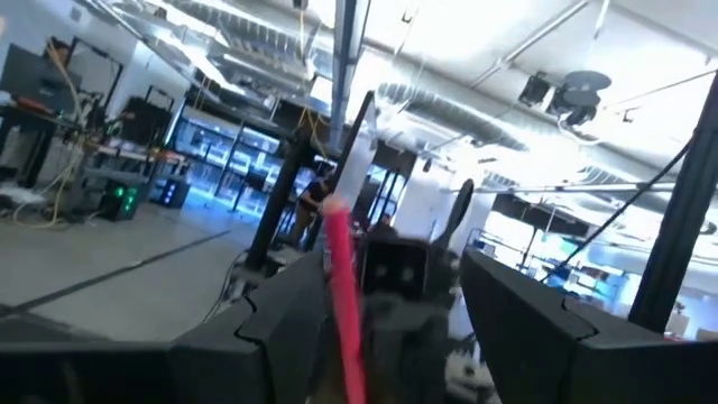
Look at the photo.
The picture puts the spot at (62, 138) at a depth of eleven feet.
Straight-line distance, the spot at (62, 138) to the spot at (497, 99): fifteen feet.
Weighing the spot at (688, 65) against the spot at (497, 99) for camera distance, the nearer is the spot at (688, 65).
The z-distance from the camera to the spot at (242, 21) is thirteen feet.
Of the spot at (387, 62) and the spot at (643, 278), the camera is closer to the spot at (643, 278).
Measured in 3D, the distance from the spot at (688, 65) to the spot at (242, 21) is thirteen feet.
